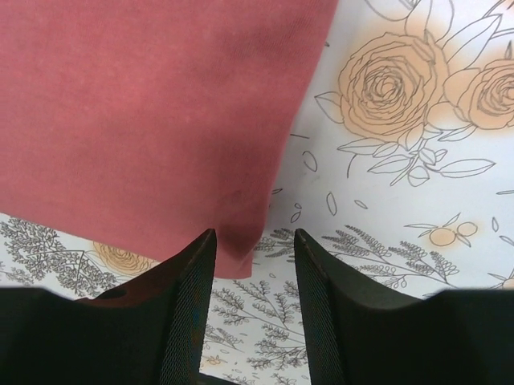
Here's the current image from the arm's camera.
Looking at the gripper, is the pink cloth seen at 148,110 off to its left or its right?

left

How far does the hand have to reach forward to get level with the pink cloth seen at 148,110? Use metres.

0.038

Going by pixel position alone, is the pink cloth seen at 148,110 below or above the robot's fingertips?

above

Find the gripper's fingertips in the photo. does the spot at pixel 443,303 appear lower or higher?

lower

